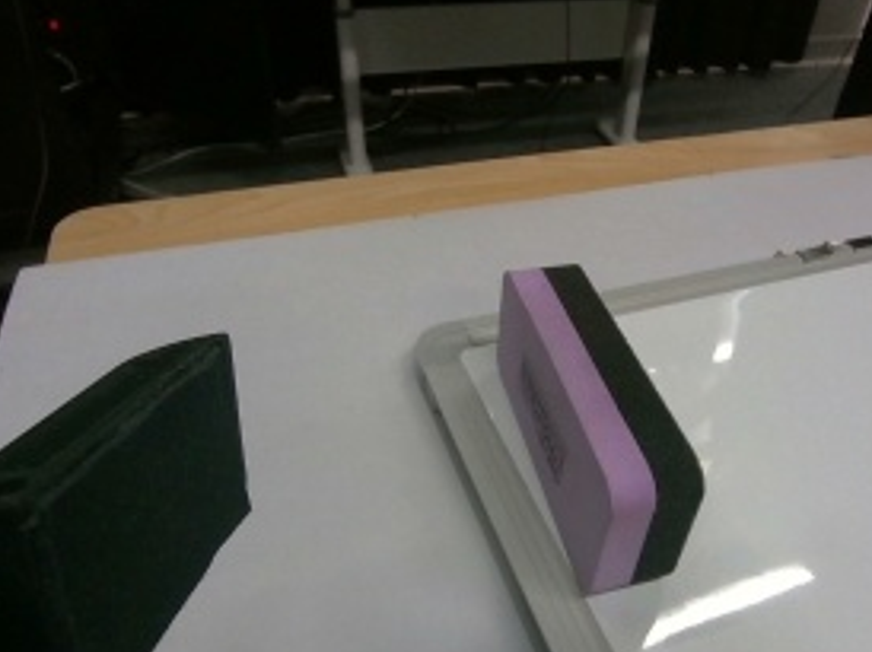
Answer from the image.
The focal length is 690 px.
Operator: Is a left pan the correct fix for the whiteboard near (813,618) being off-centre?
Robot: no
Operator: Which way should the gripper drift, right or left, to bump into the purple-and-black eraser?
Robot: right
